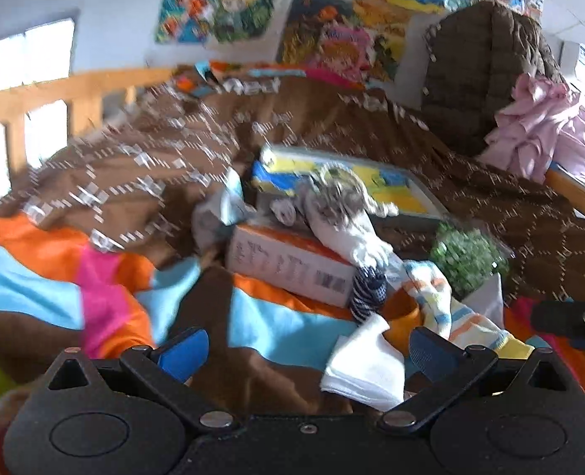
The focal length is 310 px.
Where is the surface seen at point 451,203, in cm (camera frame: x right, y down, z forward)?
(31.7, -7.2, 56.8)

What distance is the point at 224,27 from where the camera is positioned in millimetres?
1084

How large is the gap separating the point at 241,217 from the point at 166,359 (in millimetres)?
234

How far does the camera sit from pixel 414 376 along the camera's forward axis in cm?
23.9

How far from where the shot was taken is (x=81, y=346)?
0.531 ft

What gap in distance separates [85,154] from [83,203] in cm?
13.7

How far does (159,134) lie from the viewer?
0.53 metres

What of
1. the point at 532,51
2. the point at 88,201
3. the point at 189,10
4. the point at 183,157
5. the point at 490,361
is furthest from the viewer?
the point at 189,10

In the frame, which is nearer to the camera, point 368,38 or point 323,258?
point 323,258

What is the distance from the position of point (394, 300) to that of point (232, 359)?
164mm

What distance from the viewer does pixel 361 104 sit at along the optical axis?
0.84m

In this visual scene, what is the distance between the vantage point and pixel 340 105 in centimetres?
82.0

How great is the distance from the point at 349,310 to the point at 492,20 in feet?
3.63

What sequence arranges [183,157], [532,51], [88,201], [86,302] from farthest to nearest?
[532,51], [183,157], [88,201], [86,302]

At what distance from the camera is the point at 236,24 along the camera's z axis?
108.1cm

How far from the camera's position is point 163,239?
1.062ft

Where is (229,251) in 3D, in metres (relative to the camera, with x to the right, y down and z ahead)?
(-0.063, 0.014, 0.307)

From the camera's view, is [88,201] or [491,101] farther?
[491,101]

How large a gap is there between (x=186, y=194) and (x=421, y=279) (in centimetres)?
28.3

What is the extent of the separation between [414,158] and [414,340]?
0.75m

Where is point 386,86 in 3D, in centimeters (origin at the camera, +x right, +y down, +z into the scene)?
(40.6, -67.6, 122.3)

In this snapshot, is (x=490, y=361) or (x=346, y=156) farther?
(x=346, y=156)

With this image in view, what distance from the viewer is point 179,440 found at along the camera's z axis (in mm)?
49
